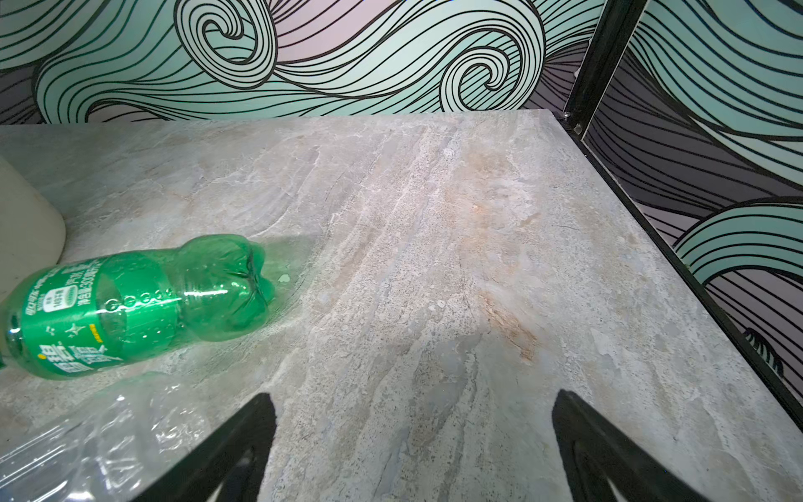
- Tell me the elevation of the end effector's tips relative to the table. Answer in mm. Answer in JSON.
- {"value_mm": 79}
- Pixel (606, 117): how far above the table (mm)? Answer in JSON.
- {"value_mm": 0}
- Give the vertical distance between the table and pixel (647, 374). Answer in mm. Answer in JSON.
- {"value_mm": 0}
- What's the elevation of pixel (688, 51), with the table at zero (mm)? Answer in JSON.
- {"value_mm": 94}
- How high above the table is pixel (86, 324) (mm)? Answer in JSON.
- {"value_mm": 52}
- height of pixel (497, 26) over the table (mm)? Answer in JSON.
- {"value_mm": 83}
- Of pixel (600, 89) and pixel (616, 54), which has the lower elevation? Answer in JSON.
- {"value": "pixel (600, 89)"}
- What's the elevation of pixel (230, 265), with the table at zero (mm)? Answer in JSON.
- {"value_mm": 51}
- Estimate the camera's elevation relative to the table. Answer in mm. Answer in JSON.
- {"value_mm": 183}
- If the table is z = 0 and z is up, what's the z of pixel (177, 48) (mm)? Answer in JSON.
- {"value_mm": 66}
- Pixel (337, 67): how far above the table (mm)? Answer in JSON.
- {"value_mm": 43}
